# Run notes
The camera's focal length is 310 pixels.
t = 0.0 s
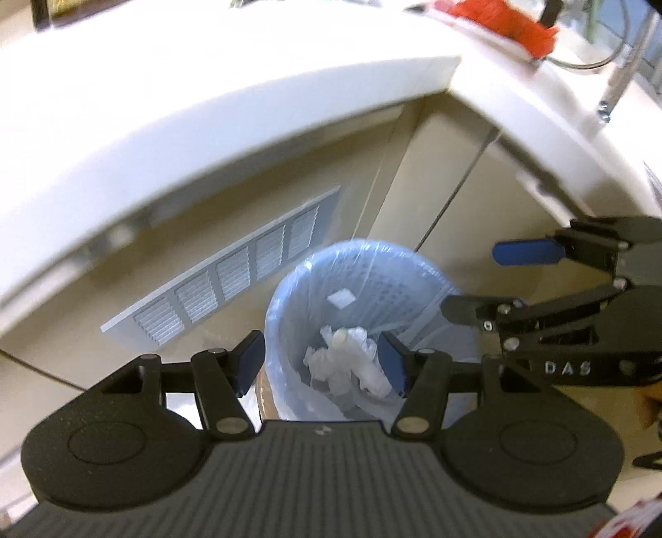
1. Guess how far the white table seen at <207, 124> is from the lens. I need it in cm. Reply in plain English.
I'd estimate 10.3 centimeters.
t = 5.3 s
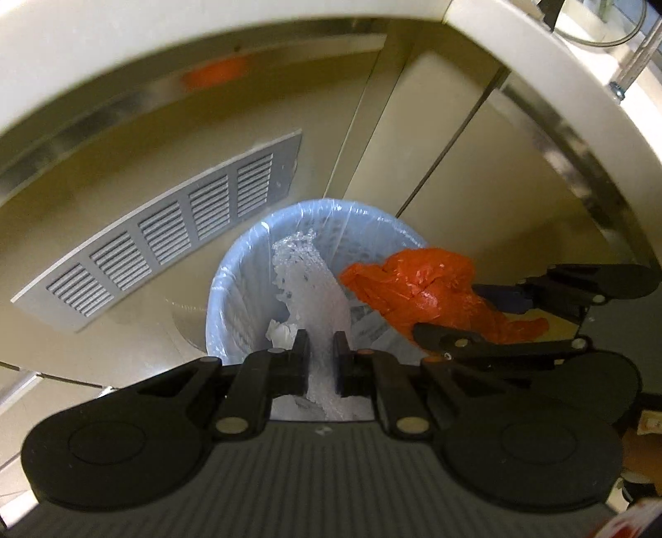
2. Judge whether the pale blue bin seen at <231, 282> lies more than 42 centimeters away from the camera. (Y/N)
N.
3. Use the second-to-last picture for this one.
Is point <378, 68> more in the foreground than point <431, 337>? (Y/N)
Y.
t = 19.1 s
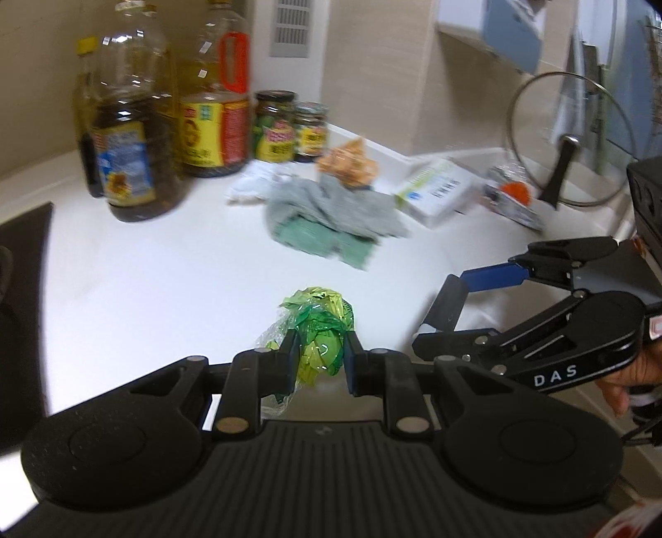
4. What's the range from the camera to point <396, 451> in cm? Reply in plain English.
Estimated at 5.1 centimeters.
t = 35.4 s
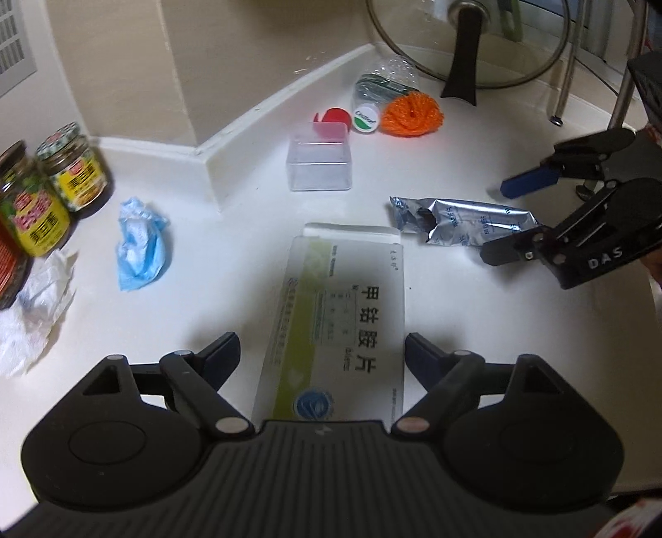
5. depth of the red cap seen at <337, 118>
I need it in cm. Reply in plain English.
29.9 centimeters.
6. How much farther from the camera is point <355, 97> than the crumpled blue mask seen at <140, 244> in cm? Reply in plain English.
19.1 centimeters, approximately.
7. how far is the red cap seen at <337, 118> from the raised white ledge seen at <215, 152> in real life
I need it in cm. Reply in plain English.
14.3 centimeters or so.
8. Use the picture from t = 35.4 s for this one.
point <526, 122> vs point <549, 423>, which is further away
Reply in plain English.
Point <526, 122> sits farther back.
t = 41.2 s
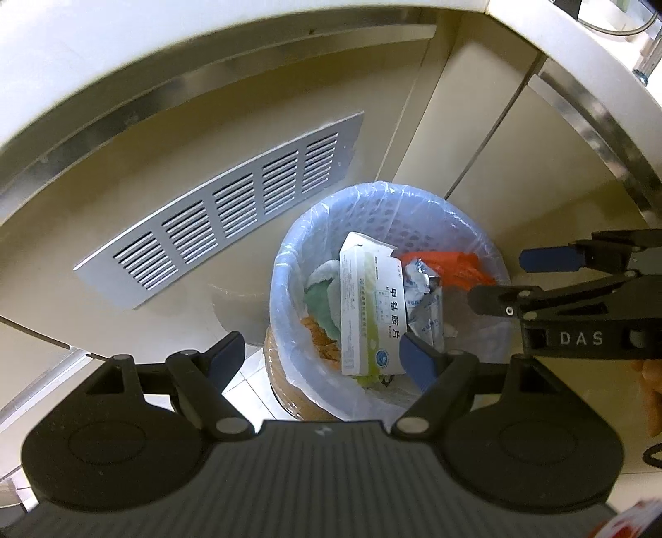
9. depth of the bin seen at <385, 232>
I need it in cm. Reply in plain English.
Roughly 35.5 centimeters from the viewpoint.
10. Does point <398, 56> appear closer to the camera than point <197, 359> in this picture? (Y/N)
N.
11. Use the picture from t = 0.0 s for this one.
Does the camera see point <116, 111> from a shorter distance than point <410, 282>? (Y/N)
Y.
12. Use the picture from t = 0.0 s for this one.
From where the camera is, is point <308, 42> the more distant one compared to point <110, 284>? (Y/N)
N.
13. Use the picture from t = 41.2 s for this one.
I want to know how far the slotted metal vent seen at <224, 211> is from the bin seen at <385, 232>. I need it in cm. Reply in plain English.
Close to 20.8 centimeters.
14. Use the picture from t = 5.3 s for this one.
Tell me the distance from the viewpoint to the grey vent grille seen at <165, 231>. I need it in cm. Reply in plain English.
Somewhere near 18.8 centimeters.
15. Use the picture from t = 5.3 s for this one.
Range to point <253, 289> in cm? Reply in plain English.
Approximately 30.5 centimeters.
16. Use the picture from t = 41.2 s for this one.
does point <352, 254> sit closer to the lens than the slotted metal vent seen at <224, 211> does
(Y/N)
N.
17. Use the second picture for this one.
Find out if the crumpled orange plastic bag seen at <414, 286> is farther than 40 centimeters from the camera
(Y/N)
N.
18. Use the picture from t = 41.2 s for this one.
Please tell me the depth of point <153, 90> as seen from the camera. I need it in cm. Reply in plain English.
It's about 9.4 centimeters away.
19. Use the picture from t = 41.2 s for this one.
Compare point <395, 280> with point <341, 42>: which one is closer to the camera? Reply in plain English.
It's point <341, 42>.
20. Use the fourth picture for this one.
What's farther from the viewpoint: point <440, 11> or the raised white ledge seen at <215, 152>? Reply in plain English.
Point <440, 11> is further.
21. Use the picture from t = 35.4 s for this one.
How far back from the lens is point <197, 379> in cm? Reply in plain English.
Roughly 7.9 centimeters.
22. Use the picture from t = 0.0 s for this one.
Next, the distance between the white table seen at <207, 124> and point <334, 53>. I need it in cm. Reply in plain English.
About 7.7 centimeters, straight-line.
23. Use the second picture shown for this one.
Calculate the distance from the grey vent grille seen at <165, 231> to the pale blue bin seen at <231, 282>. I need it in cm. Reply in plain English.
They're about 8.1 centimeters apart.
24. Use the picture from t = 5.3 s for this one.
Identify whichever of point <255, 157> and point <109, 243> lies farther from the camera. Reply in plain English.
That would be point <255, 157>.
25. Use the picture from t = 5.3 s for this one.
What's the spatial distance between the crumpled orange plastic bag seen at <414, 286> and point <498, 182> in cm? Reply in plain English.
Estimated: 11.5 centimeters.
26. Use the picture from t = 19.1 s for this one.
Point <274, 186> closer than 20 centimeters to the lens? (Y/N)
N.
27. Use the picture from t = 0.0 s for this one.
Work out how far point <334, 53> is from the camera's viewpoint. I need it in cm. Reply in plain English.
Point <334, 53> sits about 12.9 centimeters away.
